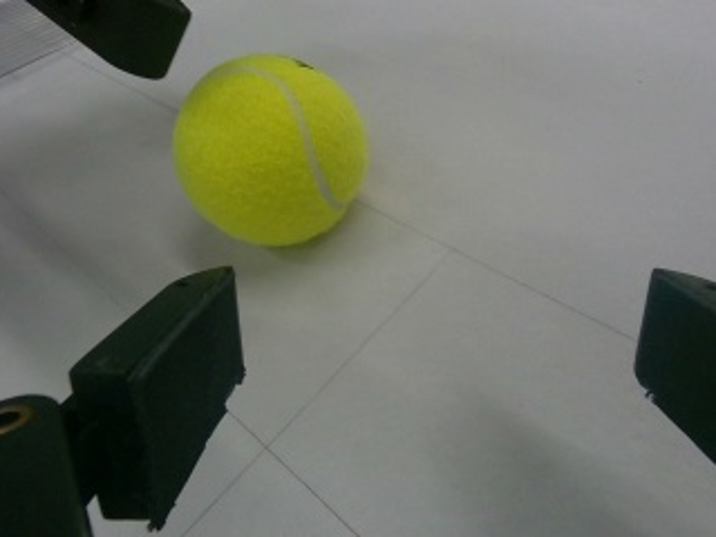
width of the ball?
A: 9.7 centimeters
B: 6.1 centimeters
B
